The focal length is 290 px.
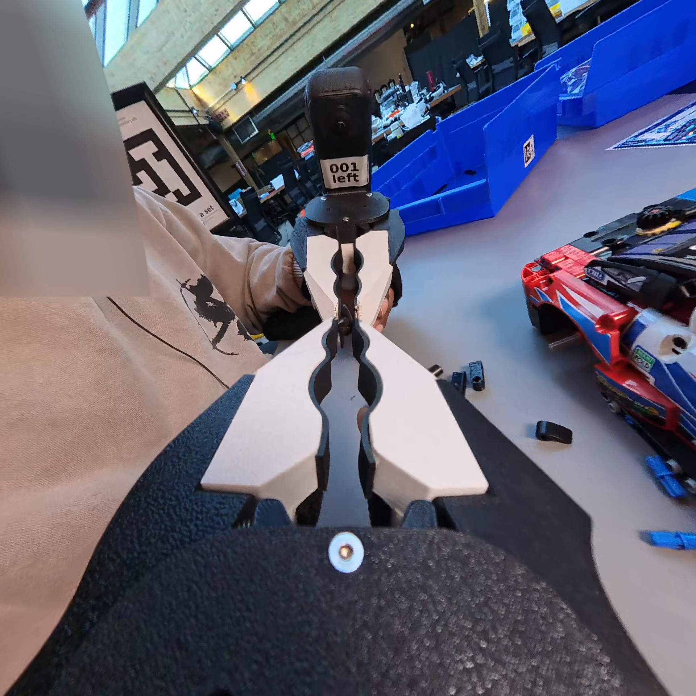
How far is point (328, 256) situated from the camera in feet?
0.71

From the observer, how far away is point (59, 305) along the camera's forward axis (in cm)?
20.4

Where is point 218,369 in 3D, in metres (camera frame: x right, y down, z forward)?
(-0.127, 0.021, 0.288)

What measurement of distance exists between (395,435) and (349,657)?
0.139ft

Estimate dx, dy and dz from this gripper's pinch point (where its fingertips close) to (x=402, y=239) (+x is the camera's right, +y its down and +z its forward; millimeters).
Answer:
(41, -68, 68)

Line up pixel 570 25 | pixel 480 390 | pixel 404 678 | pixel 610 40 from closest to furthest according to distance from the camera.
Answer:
pixel 404 678 < pixel 480 390 < pixel 610 40 < pixel 570 25

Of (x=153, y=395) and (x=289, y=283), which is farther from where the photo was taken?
(x=289, y=283)

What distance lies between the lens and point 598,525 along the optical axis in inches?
4.63

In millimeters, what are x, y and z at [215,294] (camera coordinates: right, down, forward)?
(-164, -66, 361)

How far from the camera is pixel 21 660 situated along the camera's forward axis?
0.14m

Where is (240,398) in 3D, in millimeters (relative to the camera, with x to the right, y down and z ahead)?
(-32, 15, 86)

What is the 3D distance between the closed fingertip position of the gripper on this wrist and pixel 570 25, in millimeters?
3926

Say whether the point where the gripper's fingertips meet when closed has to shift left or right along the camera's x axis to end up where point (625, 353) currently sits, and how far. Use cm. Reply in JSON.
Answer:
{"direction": "right", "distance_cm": 12.6}

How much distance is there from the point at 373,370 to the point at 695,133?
0.45 m

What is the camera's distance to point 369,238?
0.737 feet

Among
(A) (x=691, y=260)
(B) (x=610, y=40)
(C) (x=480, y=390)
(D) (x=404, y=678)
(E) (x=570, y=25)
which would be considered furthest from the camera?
(E) (x=570, y=25)

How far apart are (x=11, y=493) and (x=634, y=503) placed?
11.86 inches

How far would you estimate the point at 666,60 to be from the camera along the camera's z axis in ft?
1.24

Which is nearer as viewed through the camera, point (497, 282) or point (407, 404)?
point (407, 404)

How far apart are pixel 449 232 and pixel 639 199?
0.637 ft

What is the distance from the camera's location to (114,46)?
3978 millimetres

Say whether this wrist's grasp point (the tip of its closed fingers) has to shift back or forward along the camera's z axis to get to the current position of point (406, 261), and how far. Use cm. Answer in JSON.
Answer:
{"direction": "forward", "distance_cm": 26.0}

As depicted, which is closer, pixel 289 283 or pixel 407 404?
pixel 407 404

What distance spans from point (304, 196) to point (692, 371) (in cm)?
514.4

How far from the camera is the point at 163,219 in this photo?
36.7cm

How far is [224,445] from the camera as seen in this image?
0.07m

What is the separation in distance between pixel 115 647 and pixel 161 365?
0.25 meters
